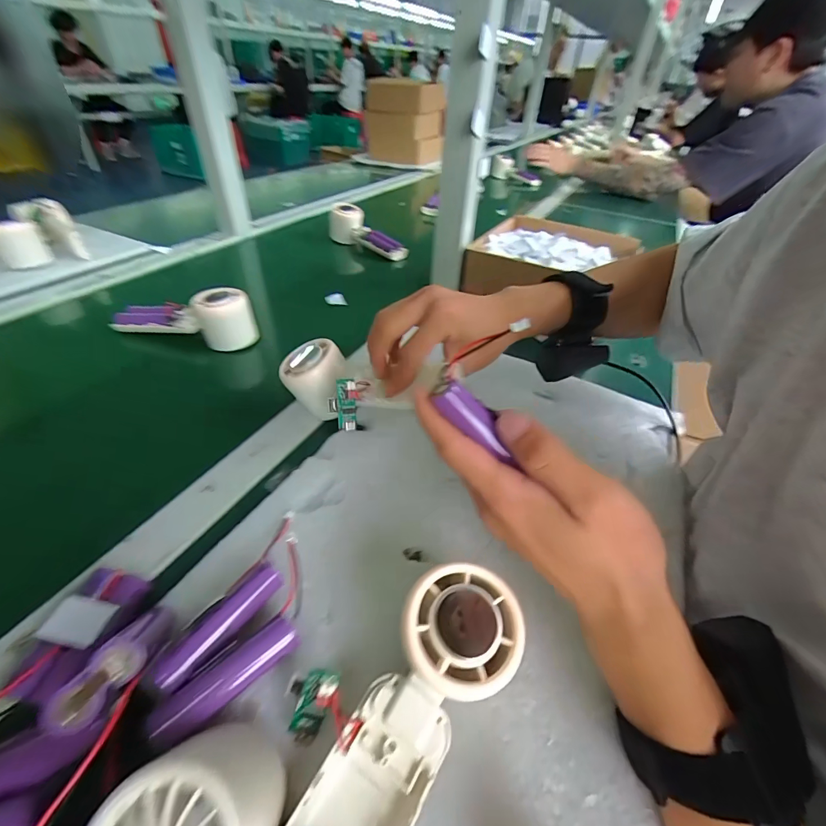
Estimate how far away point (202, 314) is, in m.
0.425
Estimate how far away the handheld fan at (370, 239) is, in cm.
70.4
